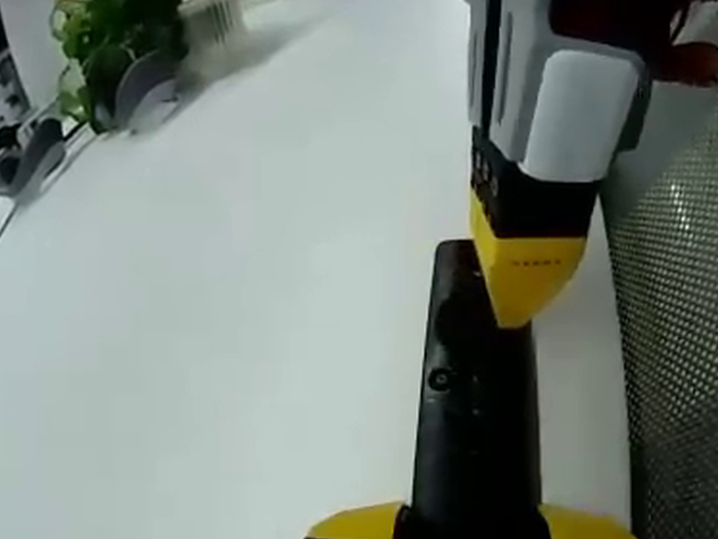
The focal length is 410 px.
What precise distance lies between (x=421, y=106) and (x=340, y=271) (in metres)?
0.17

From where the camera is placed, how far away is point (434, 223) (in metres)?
0.20

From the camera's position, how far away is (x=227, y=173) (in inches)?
11.44

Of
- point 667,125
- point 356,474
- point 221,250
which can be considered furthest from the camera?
point 221,250

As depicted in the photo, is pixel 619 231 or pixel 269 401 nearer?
pixel 269 401

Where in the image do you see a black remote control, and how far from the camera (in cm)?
(471, 445), 10.7 cm

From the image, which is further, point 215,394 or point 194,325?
point 194,325

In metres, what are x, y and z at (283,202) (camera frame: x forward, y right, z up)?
(0.245, -0.048, 0.041)

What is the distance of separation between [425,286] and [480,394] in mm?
68

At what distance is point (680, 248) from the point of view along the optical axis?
13.1cm

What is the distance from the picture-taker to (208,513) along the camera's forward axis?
5.21 inches

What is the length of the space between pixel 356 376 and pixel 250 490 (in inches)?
2.46

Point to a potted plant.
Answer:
(141,2)

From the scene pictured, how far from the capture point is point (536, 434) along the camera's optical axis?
118 millimetres

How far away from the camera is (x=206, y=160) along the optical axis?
318 mm

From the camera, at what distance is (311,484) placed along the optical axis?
0.13m

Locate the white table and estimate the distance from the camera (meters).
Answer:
[225,292], 0.206 meters

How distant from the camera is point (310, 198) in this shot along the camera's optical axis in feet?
0.79

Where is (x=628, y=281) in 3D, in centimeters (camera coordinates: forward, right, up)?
(16.1, 12.6, -0.4)

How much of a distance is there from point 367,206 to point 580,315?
127mm
